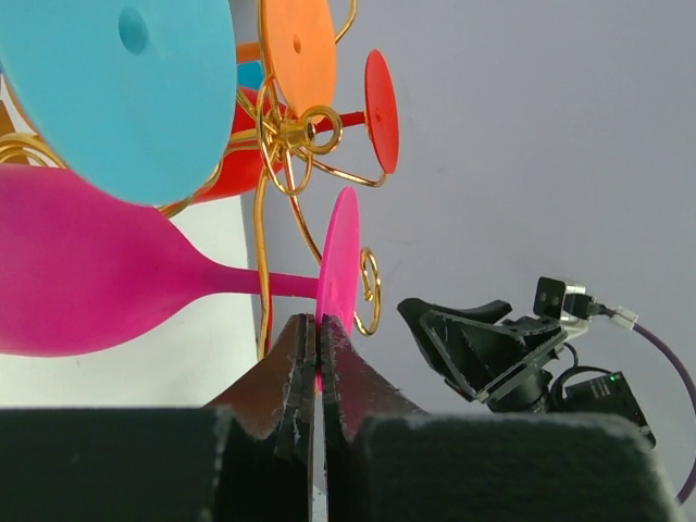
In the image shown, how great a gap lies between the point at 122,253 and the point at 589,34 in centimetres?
73.9

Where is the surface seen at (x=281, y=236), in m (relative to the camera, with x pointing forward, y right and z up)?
(0.853, -0.123, 0.044)

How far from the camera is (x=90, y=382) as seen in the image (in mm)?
486

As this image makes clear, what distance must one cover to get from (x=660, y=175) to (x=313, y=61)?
0.625m

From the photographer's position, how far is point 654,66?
662mm

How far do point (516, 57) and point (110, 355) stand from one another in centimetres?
68.8

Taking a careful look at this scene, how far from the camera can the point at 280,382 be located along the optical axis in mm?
88

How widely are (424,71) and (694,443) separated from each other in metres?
0.685

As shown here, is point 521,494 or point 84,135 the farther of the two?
point 84,135

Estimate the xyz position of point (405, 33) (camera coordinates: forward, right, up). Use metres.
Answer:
(0.756, 0.090, 0.362)

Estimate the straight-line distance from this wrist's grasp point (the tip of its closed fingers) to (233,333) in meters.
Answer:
0.658

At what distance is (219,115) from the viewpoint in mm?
134

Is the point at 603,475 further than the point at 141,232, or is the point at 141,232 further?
the point at 141,232

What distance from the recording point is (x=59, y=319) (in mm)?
161

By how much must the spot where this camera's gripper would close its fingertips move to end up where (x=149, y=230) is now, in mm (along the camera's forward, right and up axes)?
(24, -65, 32)

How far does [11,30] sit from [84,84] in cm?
1.6

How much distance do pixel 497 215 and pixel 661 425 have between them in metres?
0.392

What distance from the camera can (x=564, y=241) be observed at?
0.725 m

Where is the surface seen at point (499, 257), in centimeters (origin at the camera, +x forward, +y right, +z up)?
(76.0, 23.9, 0.6)

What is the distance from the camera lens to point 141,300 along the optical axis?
0.549ft

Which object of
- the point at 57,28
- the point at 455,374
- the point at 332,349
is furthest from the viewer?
the point at 455,374

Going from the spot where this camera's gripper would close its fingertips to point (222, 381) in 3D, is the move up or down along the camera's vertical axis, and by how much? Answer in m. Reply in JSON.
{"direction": "down", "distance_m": 0.169}

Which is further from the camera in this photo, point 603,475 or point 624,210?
point 624,210

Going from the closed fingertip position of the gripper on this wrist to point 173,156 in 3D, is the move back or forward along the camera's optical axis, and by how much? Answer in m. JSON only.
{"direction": "back", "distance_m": 0.034}

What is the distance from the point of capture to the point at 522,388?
0.423m

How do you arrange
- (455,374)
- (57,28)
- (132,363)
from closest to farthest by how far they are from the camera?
(57,28), (455,374), (132,363)

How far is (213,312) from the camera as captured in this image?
2.361 feet
